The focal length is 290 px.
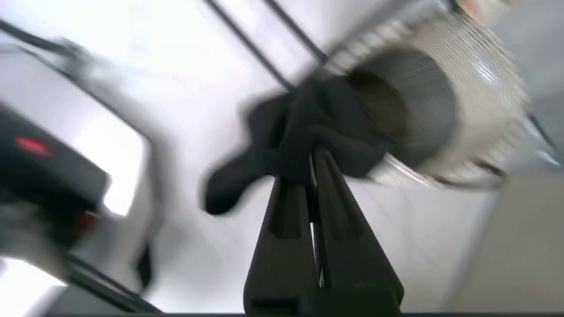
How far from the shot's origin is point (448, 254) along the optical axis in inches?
43.85

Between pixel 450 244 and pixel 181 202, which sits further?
pixel 450 244

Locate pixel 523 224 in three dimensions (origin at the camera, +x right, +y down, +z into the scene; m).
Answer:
(0.949, 0.262, 1.101)

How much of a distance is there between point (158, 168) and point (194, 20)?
44.4 cm

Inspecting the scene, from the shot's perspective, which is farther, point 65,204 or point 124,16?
point 124,16

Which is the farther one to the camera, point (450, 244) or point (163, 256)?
point (450, 244)

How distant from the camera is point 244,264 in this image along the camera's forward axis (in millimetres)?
837

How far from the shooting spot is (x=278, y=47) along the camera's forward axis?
926 millimetres

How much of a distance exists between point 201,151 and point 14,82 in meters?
0.425

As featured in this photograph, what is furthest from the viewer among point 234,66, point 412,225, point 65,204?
point 412,225

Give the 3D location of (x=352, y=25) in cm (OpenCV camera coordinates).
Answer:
(26.4, -48.9, 104.4)

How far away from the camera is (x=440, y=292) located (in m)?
1.087

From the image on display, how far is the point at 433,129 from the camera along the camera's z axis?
2.765 ft

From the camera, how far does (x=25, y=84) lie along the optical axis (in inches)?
18.65

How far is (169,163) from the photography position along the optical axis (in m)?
0.784

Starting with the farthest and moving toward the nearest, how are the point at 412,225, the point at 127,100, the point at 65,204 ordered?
the point at 412,225
the point at 127,100
the point at 65,204

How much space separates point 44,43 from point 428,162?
1010 mm

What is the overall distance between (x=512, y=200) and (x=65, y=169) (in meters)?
1.537

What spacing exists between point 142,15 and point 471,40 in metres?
0.838

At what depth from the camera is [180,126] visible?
31.49 inches

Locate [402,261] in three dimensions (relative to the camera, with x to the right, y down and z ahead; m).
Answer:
(0.444, 0.375, 1.033)

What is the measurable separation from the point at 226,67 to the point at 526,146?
1488 millimetres

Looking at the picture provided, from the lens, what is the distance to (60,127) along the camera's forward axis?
483 millimetres
